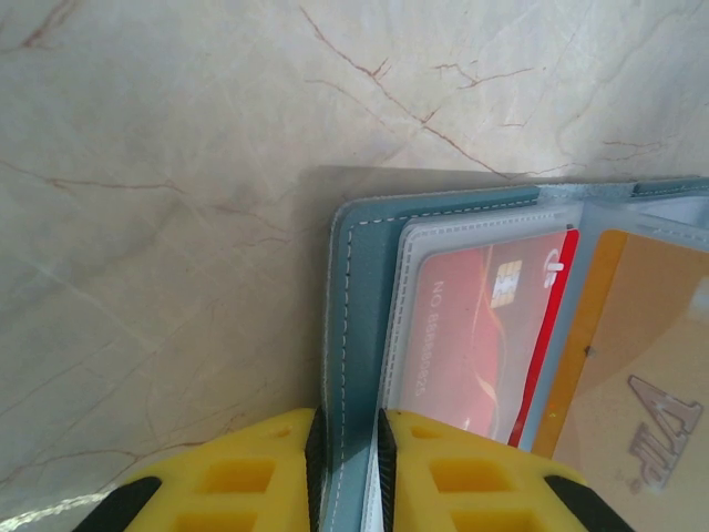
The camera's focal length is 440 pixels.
Suppose someone mistakenly exchanged the positions of the tan credit card located at (634, 435) and the red credit card located at (481, 304). Would the tan credit card located at (634, 435) end up on the right or left of the red credit card located at (481, 304) from this camera's view? Answer: Left.
In image pixel coordinates, with x growing rightward, does the red credit card located at (481, 304) have a larger x value than the tan credit card located at (634, 435)? Answer: No.
Which has less clearance from the photo's top edge, the red credit card located at (481, 304) or the tan credit card located at (634, 435)? Answer: The red credit card.
